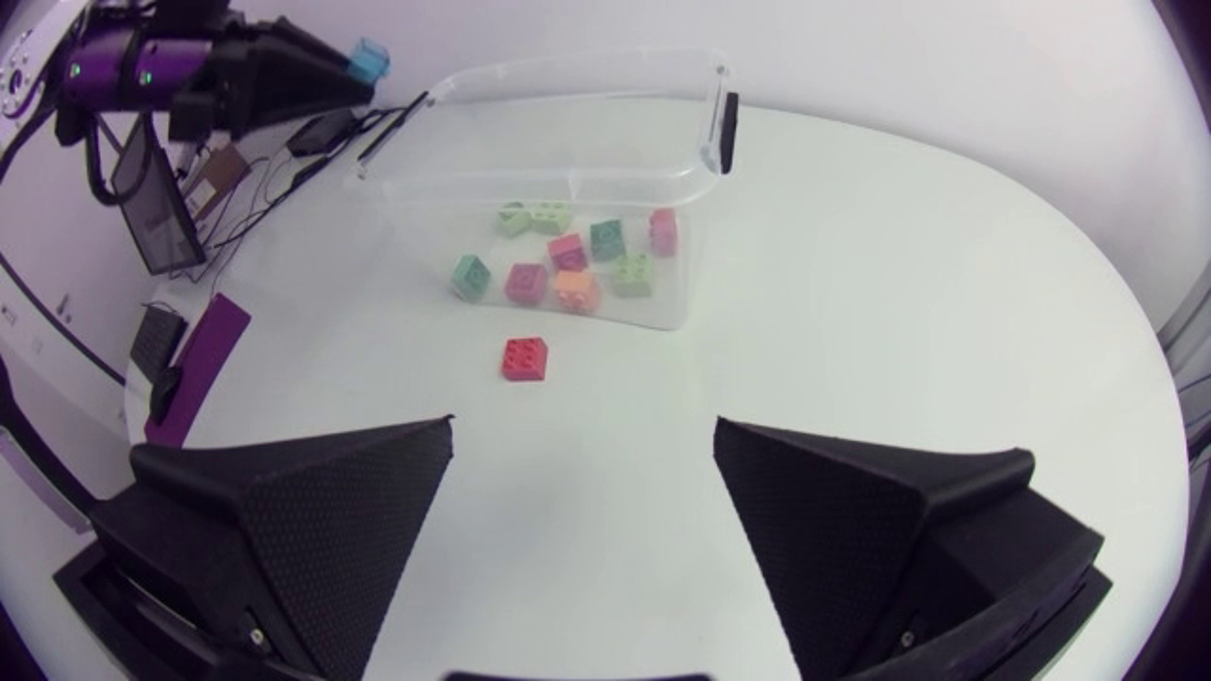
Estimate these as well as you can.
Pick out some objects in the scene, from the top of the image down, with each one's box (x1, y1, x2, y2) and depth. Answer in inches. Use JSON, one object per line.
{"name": "clear plastic container", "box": [350, 49, 736, 329], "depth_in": 8.5}
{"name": "light green toy brick", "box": [498, 202, 532, 238], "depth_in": 10.5}
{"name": "light green toy brick", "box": [530, 202, 571, 236], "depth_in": 10.0}
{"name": "pink toy brick", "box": [649, 208, 677, 257], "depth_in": 9.1}
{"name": "teal toy brick", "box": [590, 219, 626, 261], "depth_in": 10.1}
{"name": "pink toy brick", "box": [549, 233, 588, 271], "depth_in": 11.2}
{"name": "light green toy brick", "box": [613, 253, 655, 297], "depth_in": 11.4}
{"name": "light green toy brick", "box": [452, 255, 490, 303], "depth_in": 14.7}
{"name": "pink toy brick", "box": [505, 263, 547, 305], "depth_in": 13.7}
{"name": "pink toy brick", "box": [554, 271, 600, 312], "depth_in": 13.3}
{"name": "pink toy brick", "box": [501, 337, 547, 382], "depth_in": 13.7}

